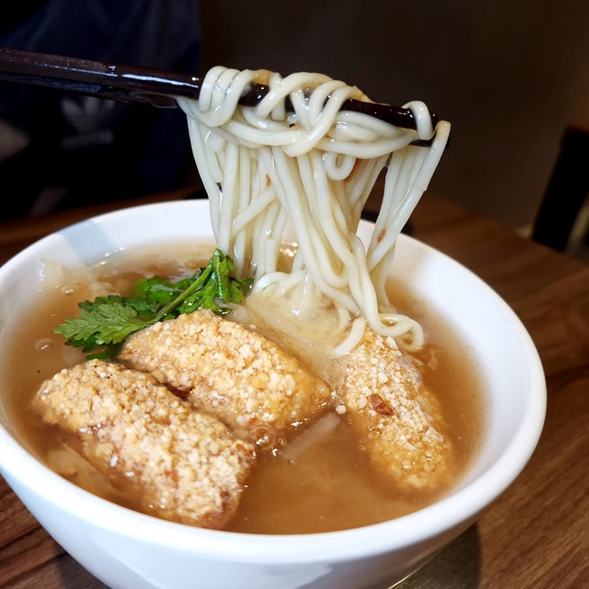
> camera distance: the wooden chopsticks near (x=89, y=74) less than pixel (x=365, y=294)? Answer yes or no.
yes
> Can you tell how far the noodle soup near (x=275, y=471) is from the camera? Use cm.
Around 22.7 centimeters.
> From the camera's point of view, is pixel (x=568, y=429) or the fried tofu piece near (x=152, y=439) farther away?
It would be pixel (x=568, y=429).
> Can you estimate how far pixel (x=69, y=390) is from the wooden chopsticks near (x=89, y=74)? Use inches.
I get 3.8 inches.
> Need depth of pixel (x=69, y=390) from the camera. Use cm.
I'd say 22.7 centimeters.
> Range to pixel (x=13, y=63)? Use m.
0.225 meters or so.
